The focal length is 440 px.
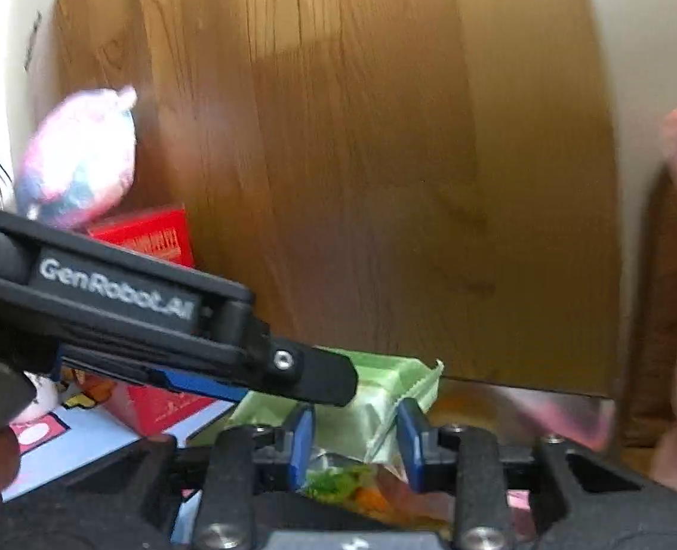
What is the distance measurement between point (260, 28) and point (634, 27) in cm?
30.2

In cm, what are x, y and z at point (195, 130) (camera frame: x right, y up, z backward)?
(-14.5, 14.8, -42.2)

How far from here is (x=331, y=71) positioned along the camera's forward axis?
324 millimetres

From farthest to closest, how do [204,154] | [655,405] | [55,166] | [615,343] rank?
1. [204,154]
2. [55,166]
3. [615,343]
4. [655,405]

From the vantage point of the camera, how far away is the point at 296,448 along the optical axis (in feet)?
0.32

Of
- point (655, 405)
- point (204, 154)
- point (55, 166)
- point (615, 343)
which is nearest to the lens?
point (655, 405)

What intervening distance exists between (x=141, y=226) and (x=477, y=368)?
1.015 feet

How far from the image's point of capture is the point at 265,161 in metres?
0.38

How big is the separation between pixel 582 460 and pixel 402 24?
0.996 ft

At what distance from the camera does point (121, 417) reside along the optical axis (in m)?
0.38

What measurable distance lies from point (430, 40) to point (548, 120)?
99mm

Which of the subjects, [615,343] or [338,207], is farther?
[338,207]

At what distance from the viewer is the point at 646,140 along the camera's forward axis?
0.24m

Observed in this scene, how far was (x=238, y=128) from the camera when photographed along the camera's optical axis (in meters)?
0.39

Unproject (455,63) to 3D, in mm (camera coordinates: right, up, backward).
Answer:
(79, 146, -273)

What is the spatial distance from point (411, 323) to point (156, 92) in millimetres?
366

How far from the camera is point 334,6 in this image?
308mm

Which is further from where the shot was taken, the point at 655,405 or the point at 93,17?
the point at 93,17

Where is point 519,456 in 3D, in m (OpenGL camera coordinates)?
(0.038, -0.038, -0.083)

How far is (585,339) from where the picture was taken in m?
0.29

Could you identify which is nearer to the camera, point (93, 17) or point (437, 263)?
point (437, 263)

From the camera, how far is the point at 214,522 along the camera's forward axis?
0.191 ft

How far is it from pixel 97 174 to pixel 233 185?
14.0cm
